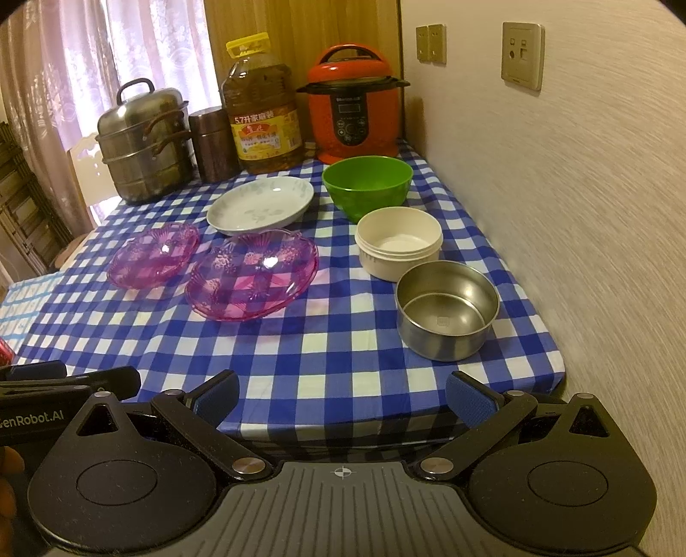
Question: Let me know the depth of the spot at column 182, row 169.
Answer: Roughly 741 mm.

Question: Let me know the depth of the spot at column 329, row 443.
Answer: Roughly 299 mm.

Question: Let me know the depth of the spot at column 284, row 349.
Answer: Roughly 352 mm.

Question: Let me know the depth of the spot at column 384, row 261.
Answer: Roughly 391 mm.

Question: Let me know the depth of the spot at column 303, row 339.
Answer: Roughly 361 mm.

